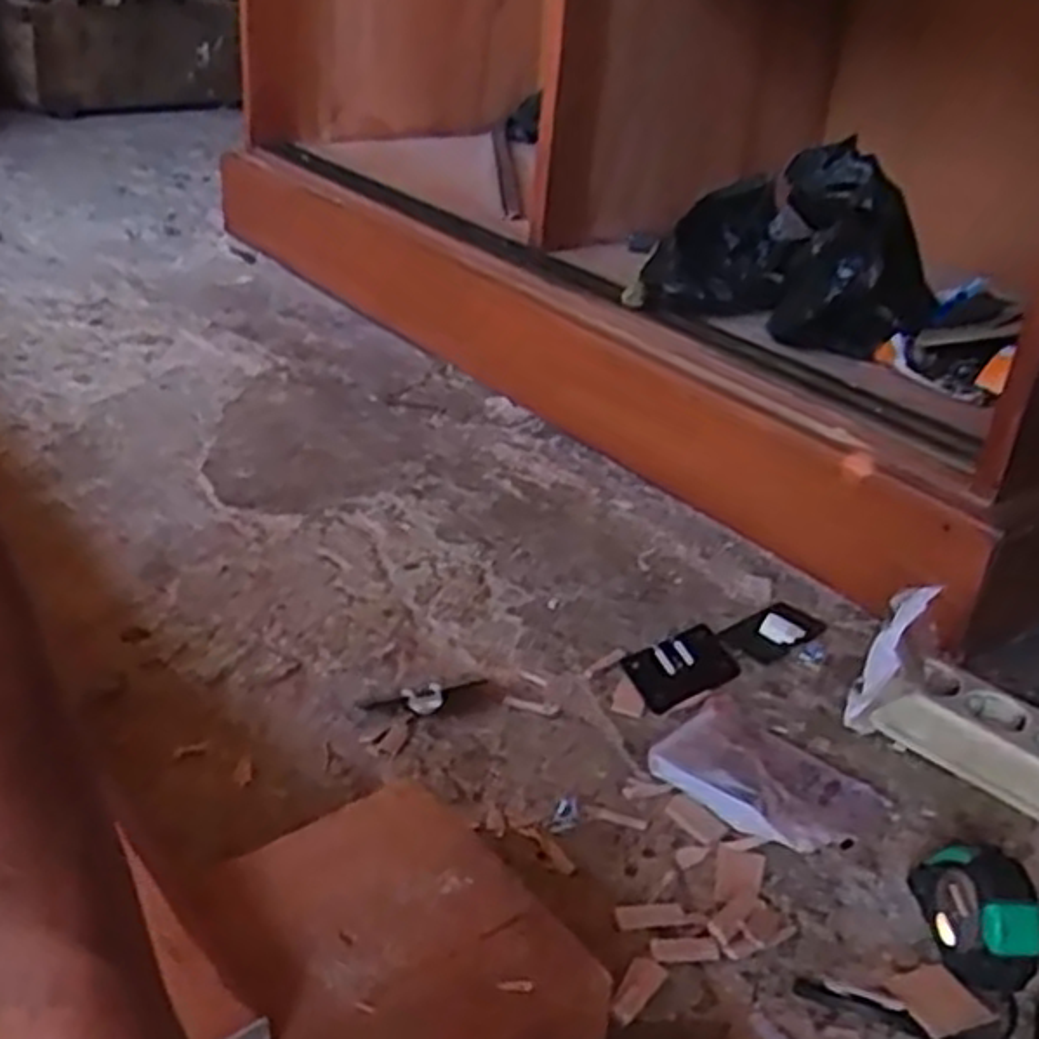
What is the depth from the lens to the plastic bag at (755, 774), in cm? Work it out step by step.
Edges: (675, 729), (853, 842)
True span across the line of sight ≈ 13.0 cm
Span in pixels = √((853 - 675)² + (842 - 729)²) = 211 px
Focal length ≈ 1090 px
Depth = focal length · true span / span in pixels = 1090 · 13.0 / 211 = 67.2 cm
